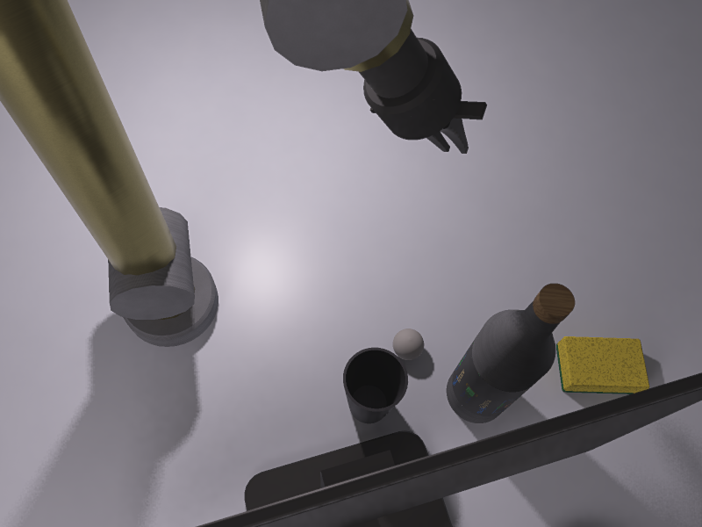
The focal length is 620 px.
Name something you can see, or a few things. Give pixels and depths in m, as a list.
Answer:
- sponge (601, 365): 0.774 m
- cup (374, 383): 0.770 m
- ball (408, 344): 0.767 m
- bottle (508, 356): 0.585 m

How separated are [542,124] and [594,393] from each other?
0.430 metres

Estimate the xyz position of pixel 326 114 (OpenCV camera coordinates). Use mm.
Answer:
(-38, -233, 971)

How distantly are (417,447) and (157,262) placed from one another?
369mm

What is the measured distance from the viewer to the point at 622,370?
0.772m

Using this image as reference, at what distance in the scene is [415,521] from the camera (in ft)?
2.310

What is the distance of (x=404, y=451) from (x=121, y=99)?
26.70 inches

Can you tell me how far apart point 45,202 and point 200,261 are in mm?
244

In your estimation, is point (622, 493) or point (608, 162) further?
point (608, 162)

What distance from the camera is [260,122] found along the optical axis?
0.958 m

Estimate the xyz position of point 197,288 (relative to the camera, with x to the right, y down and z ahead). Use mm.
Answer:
(-196, 32, 793)

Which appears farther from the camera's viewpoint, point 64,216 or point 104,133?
point 64,216

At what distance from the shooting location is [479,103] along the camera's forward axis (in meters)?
0.531

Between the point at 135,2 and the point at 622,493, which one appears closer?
the point at 622,493

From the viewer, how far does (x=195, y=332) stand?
0.781 m

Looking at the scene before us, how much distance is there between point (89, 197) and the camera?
0.520m

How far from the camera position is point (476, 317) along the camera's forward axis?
32.63 inches

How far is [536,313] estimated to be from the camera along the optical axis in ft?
1.717
